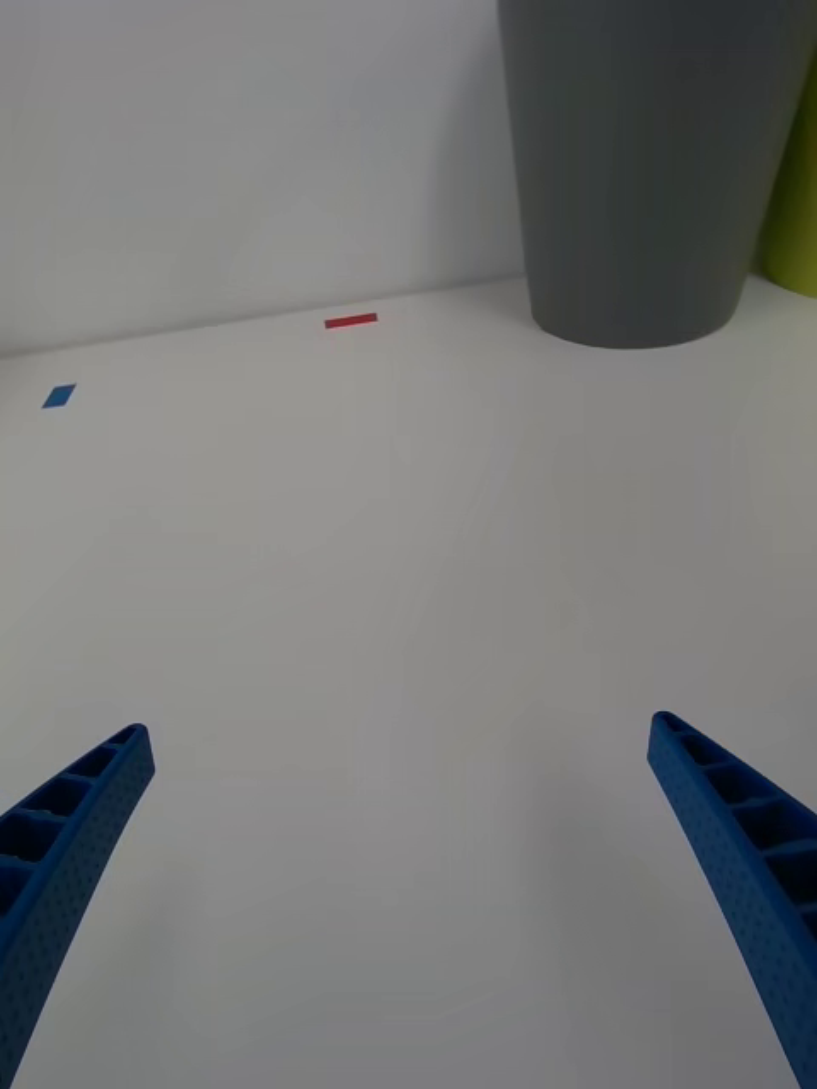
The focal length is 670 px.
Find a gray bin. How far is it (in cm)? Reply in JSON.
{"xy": [645, 172], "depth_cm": 40.1}
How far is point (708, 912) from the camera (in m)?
0.201
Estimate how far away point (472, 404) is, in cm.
44.7
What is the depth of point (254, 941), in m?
0.209
